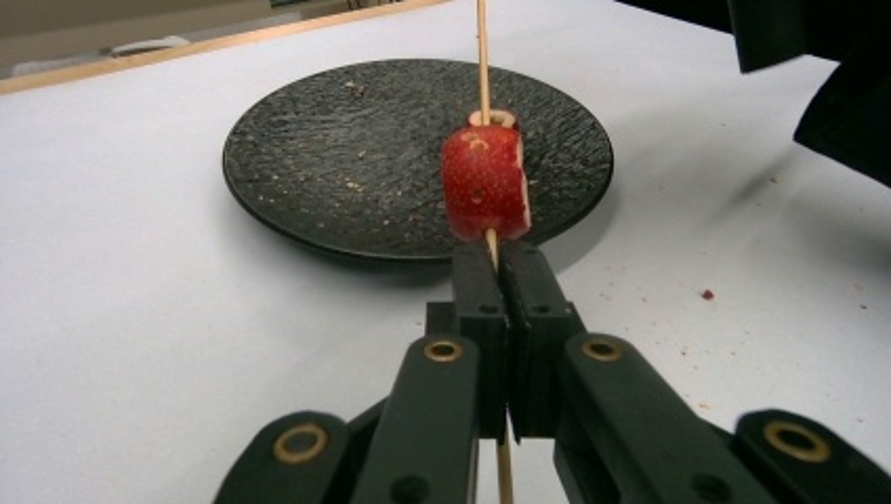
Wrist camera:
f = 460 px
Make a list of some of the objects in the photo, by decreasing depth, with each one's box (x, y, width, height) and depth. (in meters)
black plate: [223, 59, 391, 203]; 0.252 m
red apple piece: [441, 126, 91, 116]; 0.128 m

